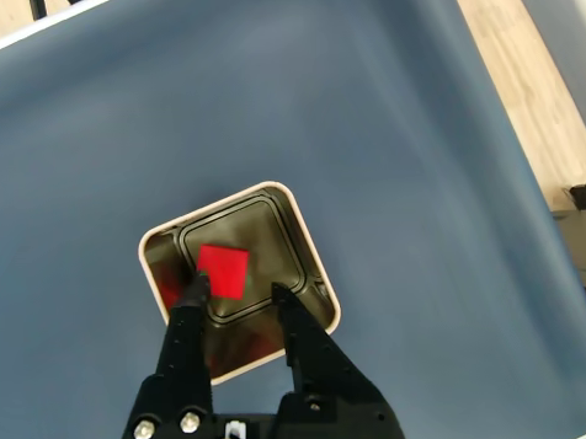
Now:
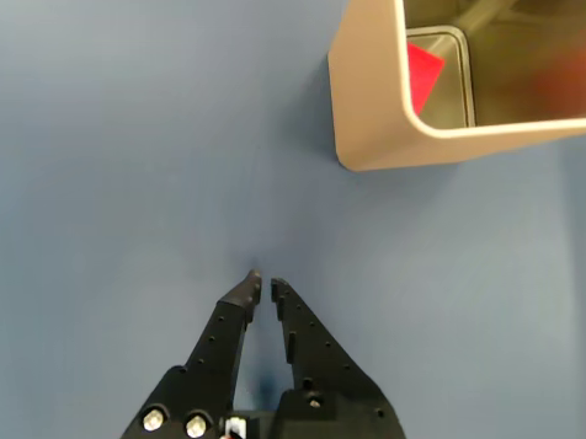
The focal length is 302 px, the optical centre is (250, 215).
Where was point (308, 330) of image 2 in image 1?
on the gripper
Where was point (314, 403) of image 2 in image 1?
on the gripper
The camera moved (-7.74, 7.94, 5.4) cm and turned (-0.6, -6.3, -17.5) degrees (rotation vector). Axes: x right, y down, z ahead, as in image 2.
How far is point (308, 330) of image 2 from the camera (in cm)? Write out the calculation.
Same point in image 1: it moves with the camera, so can't triangulate
Estimated depth ≈ 10.5 cm
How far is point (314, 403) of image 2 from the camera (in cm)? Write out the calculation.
Same point in image 1: it moves with the camera, so can't triangulate
Estimated depth ≈ 8.0 cm
